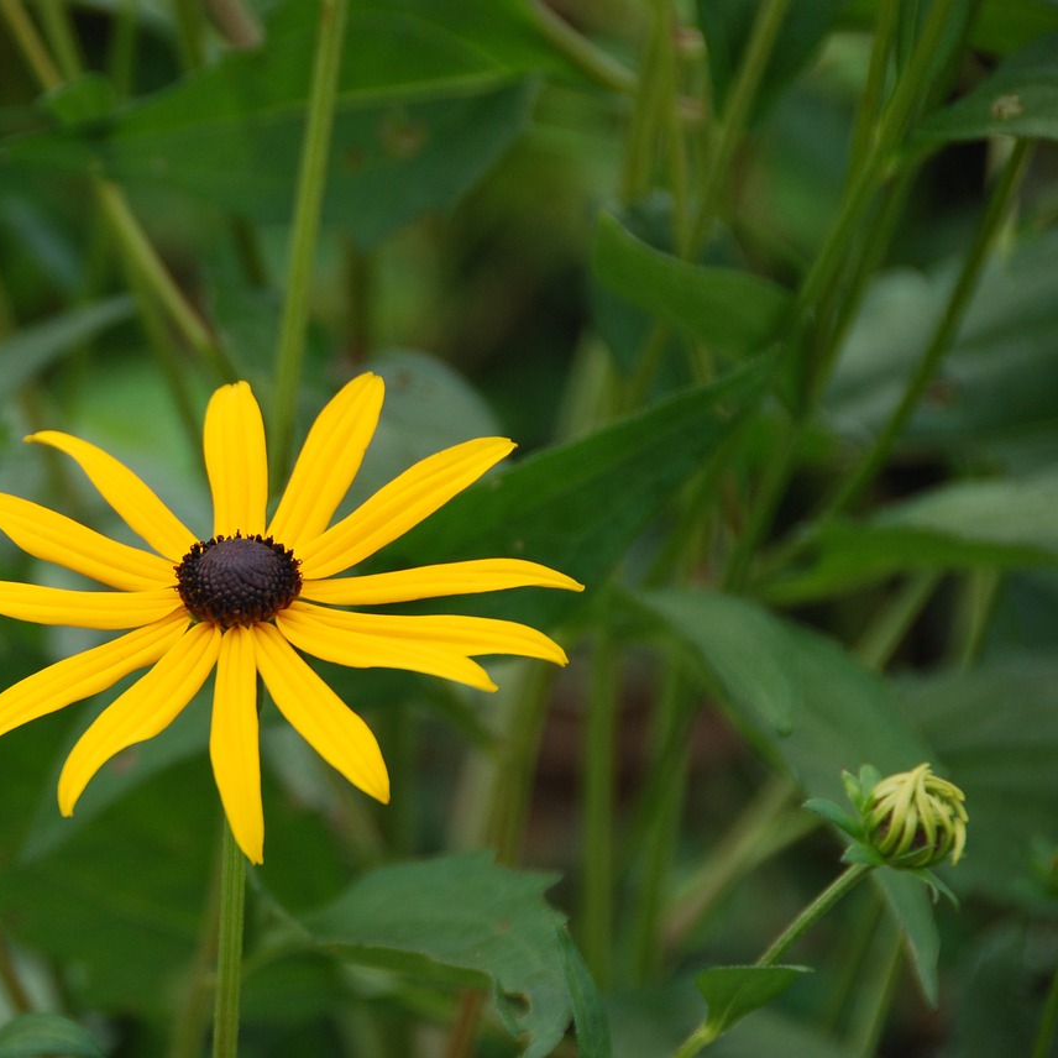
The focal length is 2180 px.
What's the camera's distance to the yellow flower at pixel [240, 597] in meters?
=> 0.26 m
